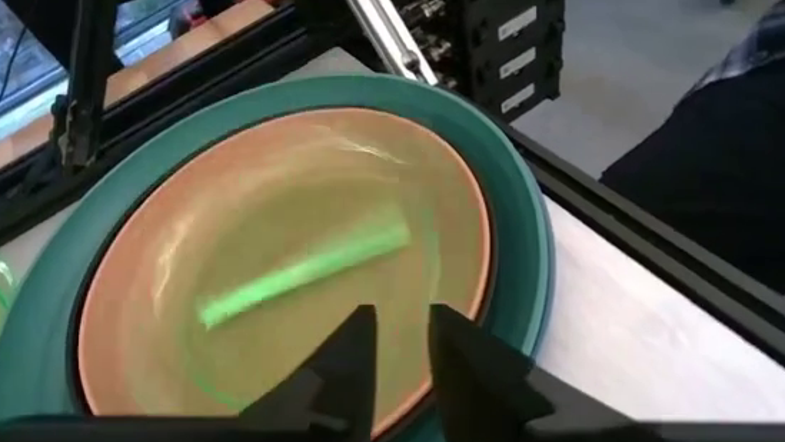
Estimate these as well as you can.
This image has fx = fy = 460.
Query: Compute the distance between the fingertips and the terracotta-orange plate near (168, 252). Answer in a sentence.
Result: It's 17.2 centimeters.
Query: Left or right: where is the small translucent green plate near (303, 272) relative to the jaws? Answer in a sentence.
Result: I'm going with left.
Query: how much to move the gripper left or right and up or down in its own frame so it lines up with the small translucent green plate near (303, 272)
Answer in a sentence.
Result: The gripper should go 3.7 centimeters left and 3.5 centimeters down.
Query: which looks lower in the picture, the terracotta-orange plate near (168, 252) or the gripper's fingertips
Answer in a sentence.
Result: The gripper's fingertips are lower in the picture.
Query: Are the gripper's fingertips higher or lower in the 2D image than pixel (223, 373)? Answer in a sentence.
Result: In the 2D image, the gripper's fingertips appear higher than pixel (223, 373).
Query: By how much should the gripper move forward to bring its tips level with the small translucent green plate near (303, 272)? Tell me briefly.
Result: 11.1 centimeters in the pointing direction.
